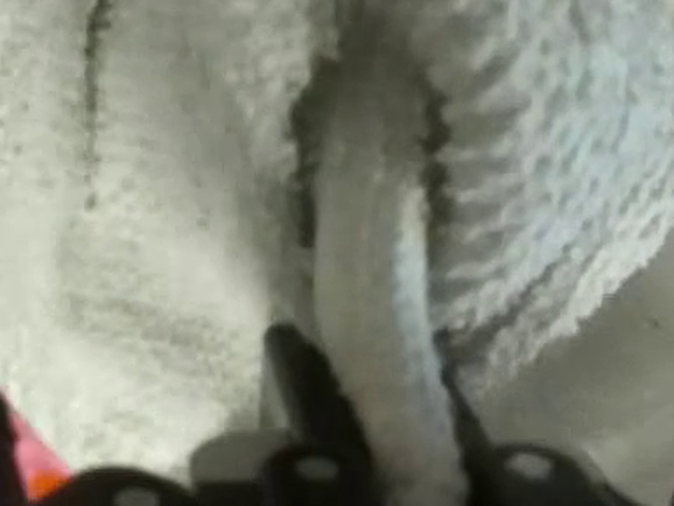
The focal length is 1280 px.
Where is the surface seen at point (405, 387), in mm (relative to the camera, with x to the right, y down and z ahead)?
(7, 15, 146)

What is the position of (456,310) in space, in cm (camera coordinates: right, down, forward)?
(1.4, 0.7, 16.2)

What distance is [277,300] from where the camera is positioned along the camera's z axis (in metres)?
0.160

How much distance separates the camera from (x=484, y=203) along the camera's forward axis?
0.159 meters

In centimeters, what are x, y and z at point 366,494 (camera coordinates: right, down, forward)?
(0.3, 2.3, 12.6)

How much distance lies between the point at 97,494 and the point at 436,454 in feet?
0.130

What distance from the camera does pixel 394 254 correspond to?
0.152 m

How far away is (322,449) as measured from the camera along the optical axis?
0.440 ft

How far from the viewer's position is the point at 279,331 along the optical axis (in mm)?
163

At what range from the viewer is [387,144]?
0.516 ft

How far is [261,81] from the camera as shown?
0.523ft

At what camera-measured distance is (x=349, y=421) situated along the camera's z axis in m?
0.144

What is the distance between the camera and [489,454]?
0.138 m
